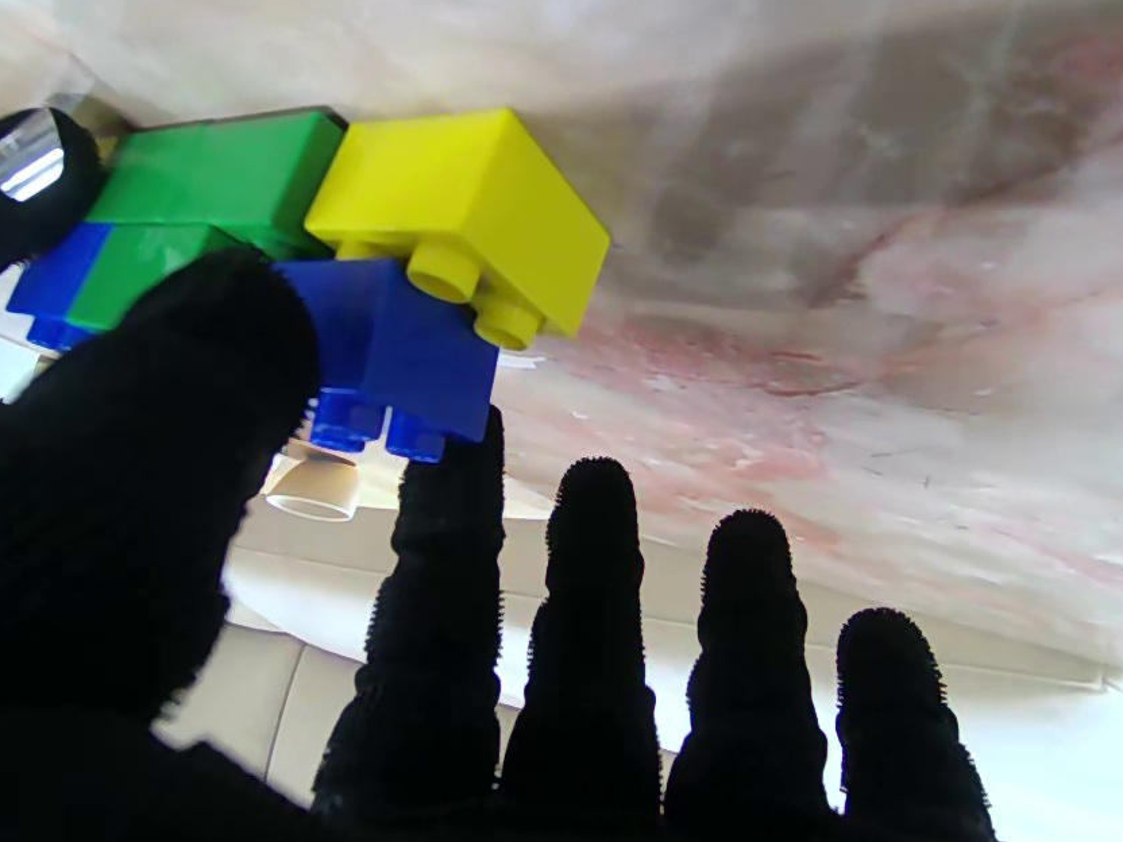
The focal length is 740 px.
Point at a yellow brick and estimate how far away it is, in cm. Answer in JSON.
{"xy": [463, 212], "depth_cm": 9.7}
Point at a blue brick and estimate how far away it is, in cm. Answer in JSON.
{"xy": [389, 340], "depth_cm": 10.1}
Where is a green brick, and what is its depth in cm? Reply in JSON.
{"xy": [213, 172], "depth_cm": 12.4}
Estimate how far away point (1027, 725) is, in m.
0.399
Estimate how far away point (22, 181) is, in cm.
12.8
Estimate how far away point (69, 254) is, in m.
0.140
